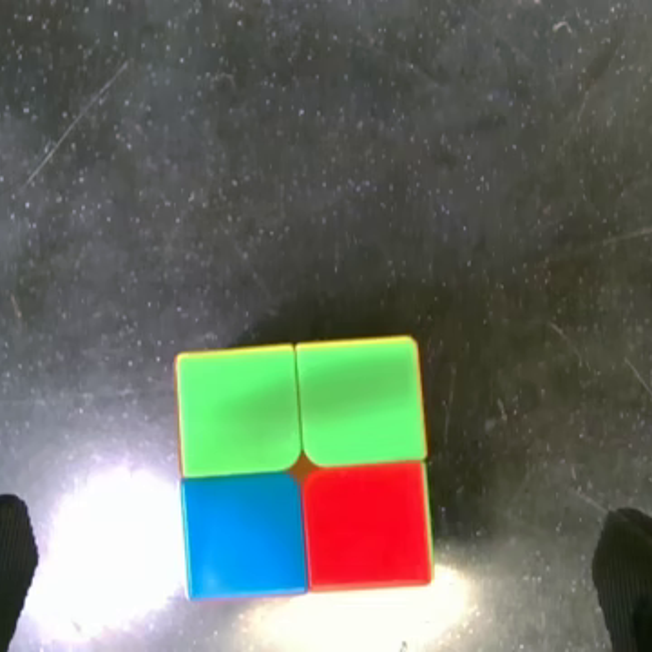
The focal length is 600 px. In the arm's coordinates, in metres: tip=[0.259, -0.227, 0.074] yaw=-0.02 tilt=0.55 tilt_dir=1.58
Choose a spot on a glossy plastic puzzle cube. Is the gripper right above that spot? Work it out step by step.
Glossy plastic puzzle cube: at (301, 415)
Spot straight below the gripper: (319, 488)
Error right in the image ~ -0.003 m
Error up in the image ~ 0.014 m
Image right, in the arm's axes = (cos(yaw), sin(yaw)) = (cos(-0.02), sin(-0.02)) = (1.000, -0.020)
Image up, in the arm's axes = (-sin(yaw), cos(yaw)) = (0.020, 1.000)
Move = error right * image right + error up * image up = -0.003 * (1.000, -0.020) + 0.014 * (0.020, 1.000) = (-0.003, 0.014) m
Target = tip + move = (0.259, -0.227) + (-0.003, 0.014) = (0.256, -0.213) m
Length of the move = sqrt((-0.003)**2 + 0.014**2) = 0.014 m
Lined up (within 0.02 m)? 0.014 < 0.02, so yes
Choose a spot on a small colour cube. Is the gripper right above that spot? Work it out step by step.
Small colour cube: at (364, 500)
Spot straight below the gripper: (319, 488)
Error right in the image ~ 0.010 m
Error up in the image ~ -0.003 m
Image right, in the arm's axes = (cos(yaw), sin(yaw)) = (cos(-0.02), sin(-0.02)) = (1.000, -0.020)
Image up, in the arm's axes = (-sin(yaw), cos(yaw)) = (0.020, 1.000)
Move = error right * image right + error up * image up = 0.010 * (1.000, -0.020) + (-0.003) * (0.020, 1.000) = (0.010, -0.003) m
Target = tip + move = (0.259, -0.227) + (0.010, -0.003) = (0.269, -0.230) m
Length of the move = sqrt(0.010**2 + (-0.003)**2) = 0.010 m
Lined up (within 0.02 m)? 0.010 < 0.02, so yes
